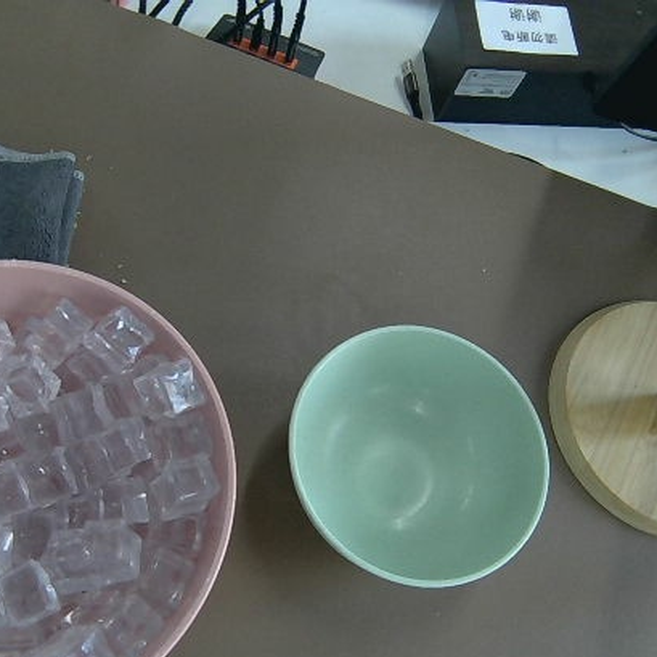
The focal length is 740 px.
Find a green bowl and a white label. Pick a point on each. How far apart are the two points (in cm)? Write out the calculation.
Green bowl: pixel (418, 453), depth: about 41.7 cm
White label: pixel (518, 28), depth: about 59.4 cm
Difference in the image plane: about 34.6 cm
Depth difference = 59.4 - 41.7 = 17.7 cm
Straight-line distance = sqrt(difference in the image plane^2 + depth difference^2) = sqrt(34.6^2 + 17.7^2) = 38.9 cm
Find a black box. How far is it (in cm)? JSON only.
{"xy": [535, 89], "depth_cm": 60.6}
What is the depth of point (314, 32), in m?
0.646
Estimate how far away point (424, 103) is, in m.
0.638
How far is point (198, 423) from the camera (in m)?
0.330
